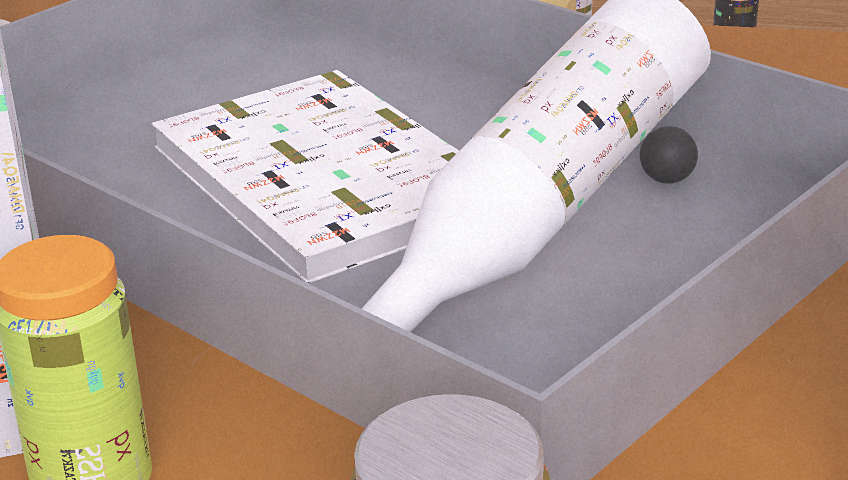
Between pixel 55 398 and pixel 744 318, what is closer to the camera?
pixel 55 398

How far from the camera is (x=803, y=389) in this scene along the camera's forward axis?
2.743 ft

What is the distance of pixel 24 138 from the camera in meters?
1.128

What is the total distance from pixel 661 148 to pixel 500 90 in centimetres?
19.8

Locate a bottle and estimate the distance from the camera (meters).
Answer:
(545, 153), 0.869 meters

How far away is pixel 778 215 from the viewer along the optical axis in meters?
0.853

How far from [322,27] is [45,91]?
25.0 centimetres

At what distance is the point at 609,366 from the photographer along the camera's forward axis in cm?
75.1

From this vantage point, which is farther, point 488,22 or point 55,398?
point 488,22

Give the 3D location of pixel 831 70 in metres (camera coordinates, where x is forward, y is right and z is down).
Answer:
(1.197, 0.325, -0.135)

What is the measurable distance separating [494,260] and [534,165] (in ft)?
0.196

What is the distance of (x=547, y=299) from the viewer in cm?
91.7

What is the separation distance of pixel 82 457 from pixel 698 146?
1.754 ft

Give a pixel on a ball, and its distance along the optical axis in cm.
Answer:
(668, 154), 101.3 cm

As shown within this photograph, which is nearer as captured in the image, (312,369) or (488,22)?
(312,369)

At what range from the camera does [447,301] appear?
36.15 inches

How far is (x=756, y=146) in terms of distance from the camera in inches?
41.63

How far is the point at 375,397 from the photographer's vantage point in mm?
799

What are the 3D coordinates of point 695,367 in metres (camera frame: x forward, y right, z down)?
(0.829, 0.150, 0.070)
